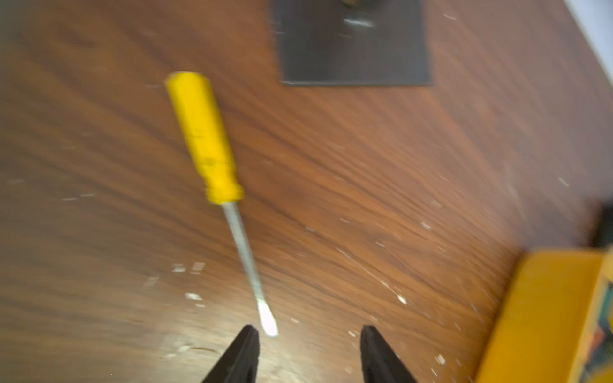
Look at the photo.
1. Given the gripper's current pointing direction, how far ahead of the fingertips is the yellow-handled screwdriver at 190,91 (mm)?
70mm
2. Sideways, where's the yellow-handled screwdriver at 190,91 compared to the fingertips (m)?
left 0.064m
